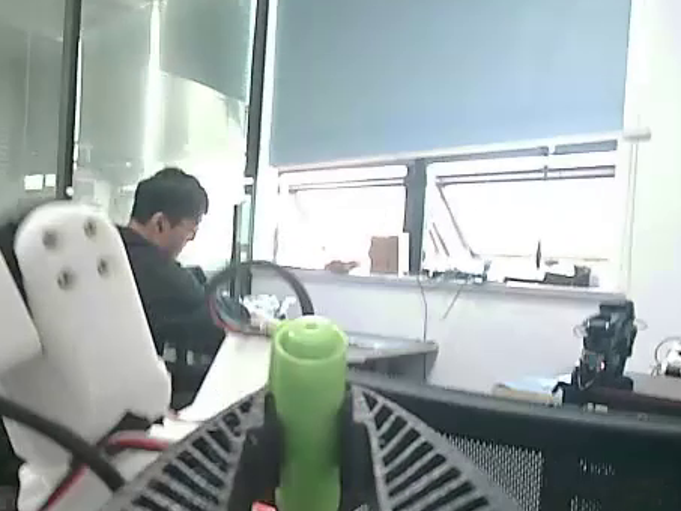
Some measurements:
Q: From this vantage point, how far off is the spot at pixel (459, 146)?
A: 8.6 feet
Q: What's the distance between the spot at pixel (459, 146) and the spot at pixel (387, 32)?
A: 2.1 feet
Q: For this image, determine the depth of the spot at pixel (345, 114).
A: 10.0 feet
Q: How far is the spot at pixel (660, 245) from the spot at pixel (65, 26)?
A: 8.4 feet
Q: please estimate depth for the spot at pixel (376, 114)
A: 9.6 feet
Q: Order the spot at pixel (372, 123) and the spot at pixel (660, 245) by distance to the camera: which is closest?
A: the spot at pixel (660, 245)
Q: I'd like the distance from the camera to the spot at pixel (65, 26).
A: 9.9 feet
Q: How far is the spot at pixel (387, 32) from me, looking through this camera?
A: 9.5 feet
